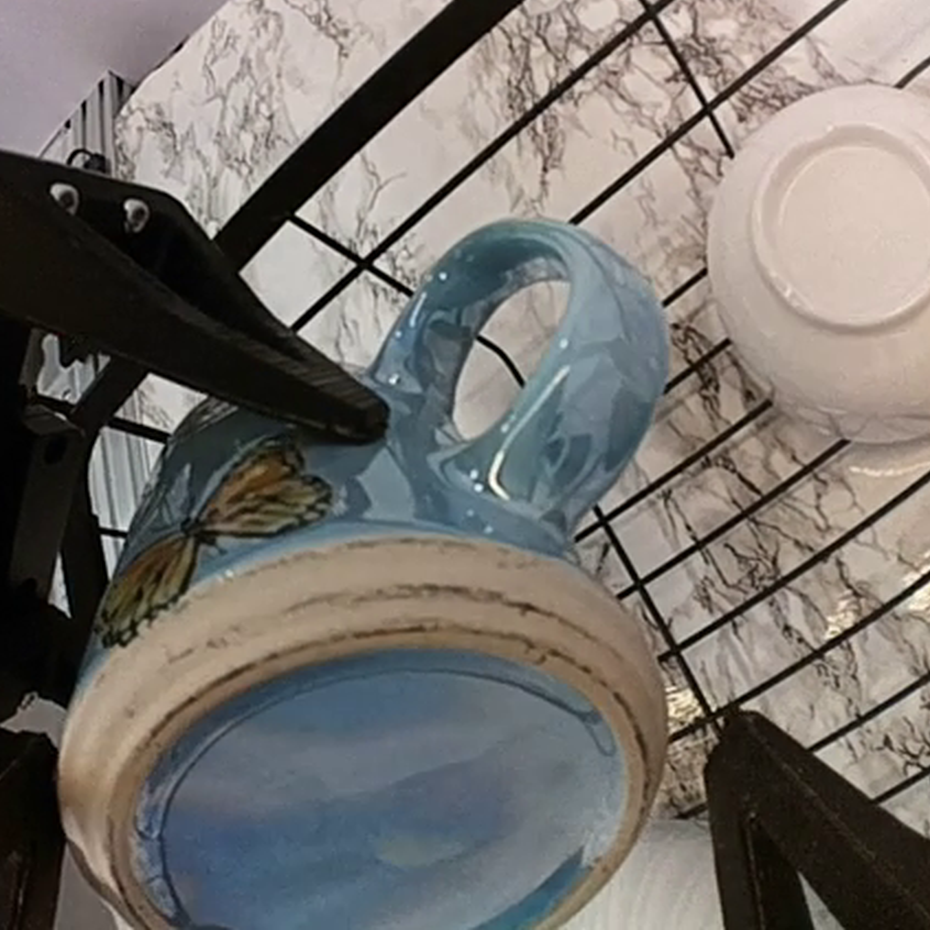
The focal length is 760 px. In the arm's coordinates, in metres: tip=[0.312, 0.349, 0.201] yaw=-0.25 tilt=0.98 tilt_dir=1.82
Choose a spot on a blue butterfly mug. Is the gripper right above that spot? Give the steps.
Blue butterfly mug: pixel (363, 704)
Spot straight below the gripper: (391, 775)
Error right in the picture ≈ 0.011 m (measured parallel to the ground, though from here the point appears left of the landing spot)
Error up in the picture ≈ 0.011 m
Picture right, in the arm's axes = (cos(yaw), sin(yaw)) = (cos(-0.25), sin(-0.25)) = (0.969, -0.247)
Picture up, in the arm's axes = (-sin(yaw), cos(yaw)) = (0.247, 0.969)
Move = error right * picture right + error up * picture up = 0.011 * (0.969, -0.247) + 0.011 * (0.247, 0.969) = (0.013, 0.008) m
New position = tip + move = (0.312, 0.349) + (0.013, 0.008) = (0.325, 0.357) m
Length of the move = sqrt(0.013^2 + 0.008^2) = 0.015 m
Lined up (within 0.02 m)? 0.015 < 0.02, so yes
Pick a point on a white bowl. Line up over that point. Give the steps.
White bowl: pixel (871, 280)
Spot straight below the gripper: (391, 775)
Error right in the picture ≈ 0.080 m
Error up in the picture ≈ 0.101 m
Picture right, in the arm's axes = (cos(yaw), sin(yaw)) = (cos(-0.25), sin(-0.25)) = (0.969, -0.247)
Picture up, in the arm's axes = (-sin(yaw), cos(yaw)) = (0.247, 0.969)
Move = error right * picture right + error up * picture up = 0.080 * (0.969, -0.247) + 0.101 * (0.247, 0.969) = (0.102, 0.078) m
New position = tip + move = (0.312, 0.349) + (0.102, 0.078) = (0.414, 0.427) m
Length of the move = sqrt(0.102^2 + 0.078^2) = 0.128 m
Lined up before moving (within 0.02 m)? 0.128 >= 0.02, so no
